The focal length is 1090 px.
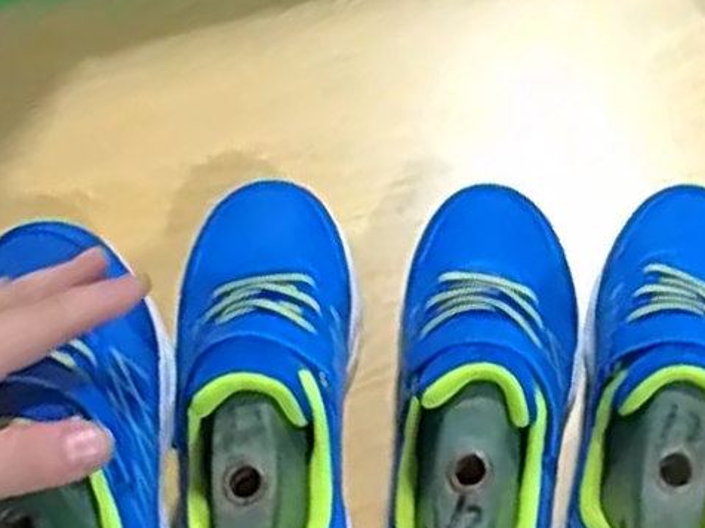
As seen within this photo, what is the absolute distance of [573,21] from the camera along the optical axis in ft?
1.900

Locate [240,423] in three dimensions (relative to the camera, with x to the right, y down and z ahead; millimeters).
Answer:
(-40, 58, 399)

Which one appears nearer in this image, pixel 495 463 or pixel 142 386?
pixel 495 463

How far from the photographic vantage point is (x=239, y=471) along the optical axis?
393mm

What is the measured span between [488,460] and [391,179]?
197 mm

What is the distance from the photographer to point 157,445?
469 millimetres

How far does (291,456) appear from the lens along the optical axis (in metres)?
0.410

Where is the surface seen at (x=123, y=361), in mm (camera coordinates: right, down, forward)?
(-97, 42, 475)

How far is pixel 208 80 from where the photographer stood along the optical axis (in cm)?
58.0

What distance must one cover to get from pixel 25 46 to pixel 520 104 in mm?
262

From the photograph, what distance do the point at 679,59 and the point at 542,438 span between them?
10.08 inches

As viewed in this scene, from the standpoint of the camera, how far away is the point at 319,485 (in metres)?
0.417

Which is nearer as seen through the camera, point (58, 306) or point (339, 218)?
point (58, 306)

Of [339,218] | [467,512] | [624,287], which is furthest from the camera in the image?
[339,218]

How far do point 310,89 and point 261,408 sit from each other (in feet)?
0.743

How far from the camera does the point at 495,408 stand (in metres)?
0.396

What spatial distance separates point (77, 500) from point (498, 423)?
0.534 ft

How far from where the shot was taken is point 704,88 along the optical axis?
0.558 meters

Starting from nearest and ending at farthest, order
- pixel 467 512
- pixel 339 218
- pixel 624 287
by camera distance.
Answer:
1. pixel 467 512
2. pixel 624 287
3. pixel 339 218

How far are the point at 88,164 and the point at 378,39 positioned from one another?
0.536 feet

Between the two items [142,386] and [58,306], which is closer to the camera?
[58,306]

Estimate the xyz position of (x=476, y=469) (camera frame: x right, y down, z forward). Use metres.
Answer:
(0.044, 0.074, 0.387)

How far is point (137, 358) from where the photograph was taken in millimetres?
484
